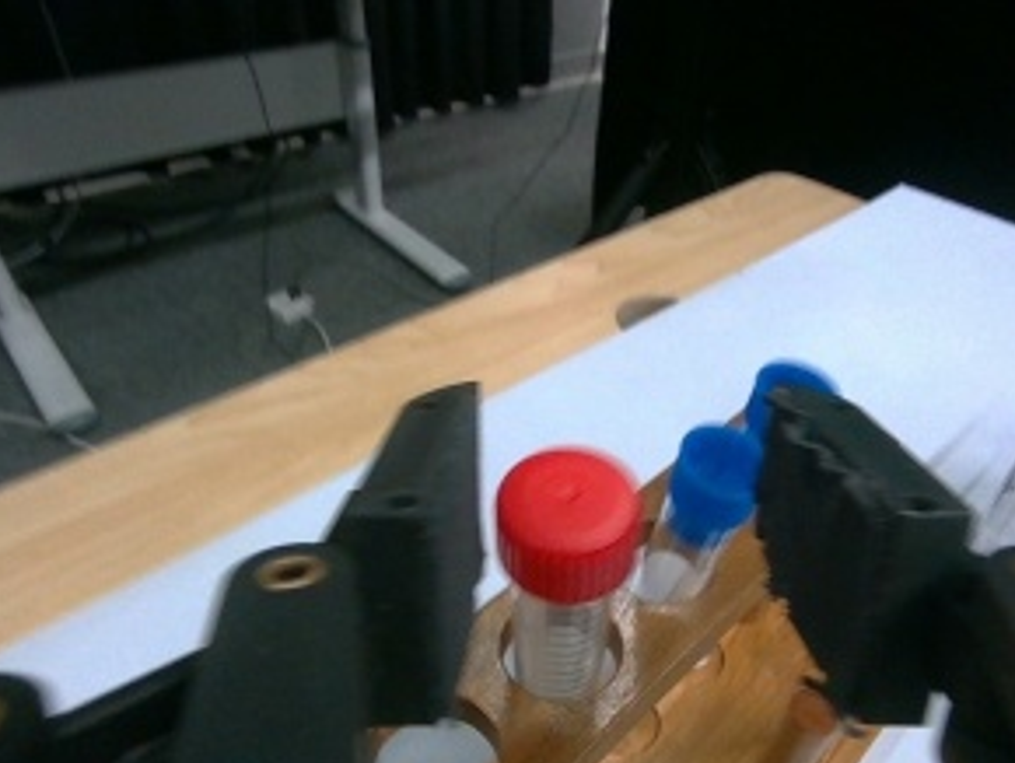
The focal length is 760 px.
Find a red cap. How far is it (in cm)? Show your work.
Pixel: (565, 495)
Endpoints: (568, 449), (568, 603)
Size in the image = 603 − 449 = 154 px
True size ≈ 2.2 cm
Depth = focal length × true size / size in the image = 760 × 2.2 / 154 = 10.9 cm
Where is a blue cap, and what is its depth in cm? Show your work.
Pixel: (715, 470)
Endpoints: (704, 542), (721, 428)
Size in the image = √((721 − 704)² + (542 − 428)²) = 115 px
True size ≈ 2.0 cm
Depth = focal length × true size / size in the image = 760 × 2.0 / 115 = 13.2 cm
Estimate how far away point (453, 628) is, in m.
0.09
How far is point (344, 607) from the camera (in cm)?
6.4
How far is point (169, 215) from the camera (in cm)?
170.9
